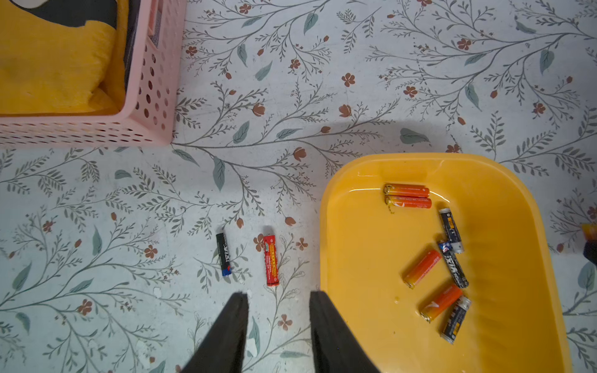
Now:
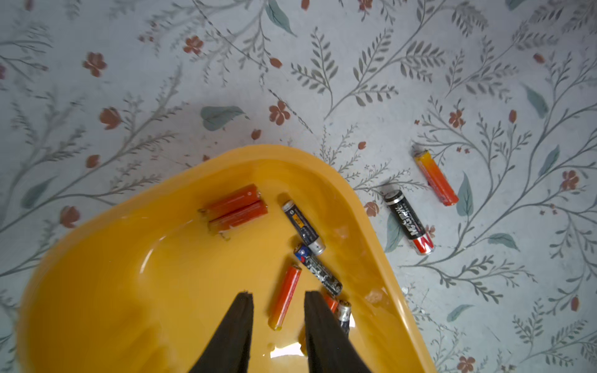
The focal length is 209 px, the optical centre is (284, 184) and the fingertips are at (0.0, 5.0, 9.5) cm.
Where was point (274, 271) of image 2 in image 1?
[416, 250]
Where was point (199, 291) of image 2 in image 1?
[364, 234]
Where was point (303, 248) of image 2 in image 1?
[446, 243]
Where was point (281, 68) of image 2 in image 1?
[464, 125]
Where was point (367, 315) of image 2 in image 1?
[484, 314]
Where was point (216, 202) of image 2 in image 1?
[397, 185]
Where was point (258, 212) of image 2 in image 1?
[425, 204]
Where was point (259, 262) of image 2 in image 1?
[410, 237]
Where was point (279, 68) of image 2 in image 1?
[463, 125]
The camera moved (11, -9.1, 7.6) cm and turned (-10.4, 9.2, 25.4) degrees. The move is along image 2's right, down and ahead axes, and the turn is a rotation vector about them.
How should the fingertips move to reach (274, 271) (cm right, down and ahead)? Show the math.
Match in image 1: (416, 250)
Lens distortion: small
With the camera's turn undone = (416, 250) rotated by (10.4, -9.2, -25.4) degrees = (378, 158)
Parallax in y = 158 - 271 = -113 px
Pixels from centre = 158 - 184 = -26 px
Depth = (focal length * move down - pixels from centre * move ahead) / parallax = (209 * (-9.1) - (-26) * 7.6) / (-113) = (-1901.9 - (-197.6)) / (-113) = -1704.3 / (-113) = 15.1 cm
Right of the camera: about -0.8 cm
Down from the camera: about 5.9 cm
Offset = (right, down, depth) - fingertips = (-0.8, 5.9, 15.1) - (0.0, 5.0, 9.5) = (-0.8, 0.9, 5.6) cm
Is that point where the fingertips would close? no
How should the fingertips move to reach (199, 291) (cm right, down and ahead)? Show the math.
Match in image 1: (364, 234)
Lens distortion: small
With the camera's turn undone = (364, 234) rotated by (10.4, -9.2, -25.4) degrees = (332, 165)
Parallax in x = 332 - 199 = 133 px
Pixels from centre = 332 - 284 = 48 px
Depth = (focal length * move right - pixels from centre * move ahead) / parallax = (209 * 11 - 48 * 7.6) / 133 = (2299 - 364.8) / 133 = 1934.2 / 133 = 14.5 cm
Right of the camera: about -5.9 cm
Down from the camera: about 7.0 cm
Offset = (right, down, depth) - fingertips = (-5.9, 7.0, 14.5) - (0.0, 5.0, 9.5) = (-5.9, 2.0, 5.0) cm
Is that point where the fingertips would close? no
